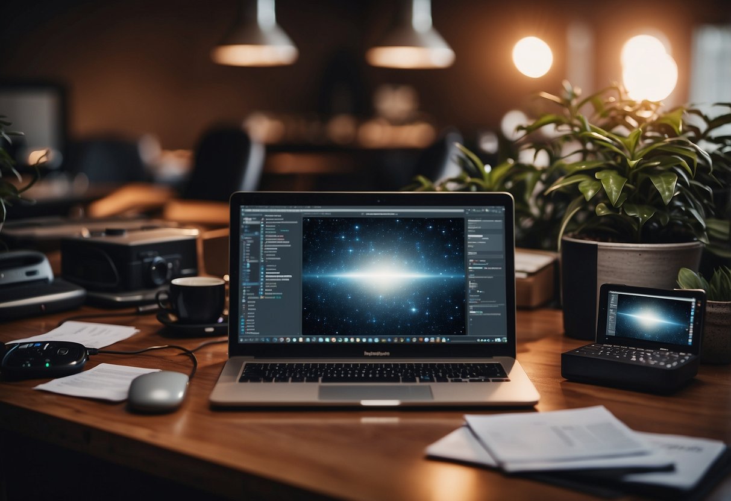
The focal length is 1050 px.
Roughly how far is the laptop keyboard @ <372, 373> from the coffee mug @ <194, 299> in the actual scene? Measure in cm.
Best guess: 29.8 centimetres.
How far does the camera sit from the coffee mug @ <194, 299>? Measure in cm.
Maybe 132.9 centimetres.
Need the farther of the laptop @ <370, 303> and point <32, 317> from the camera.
Probably point <32, 317>.
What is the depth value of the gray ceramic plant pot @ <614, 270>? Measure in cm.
Estimated at 129.4 centimetres.
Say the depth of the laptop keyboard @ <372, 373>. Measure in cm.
Depth: 114.6 centimetres.
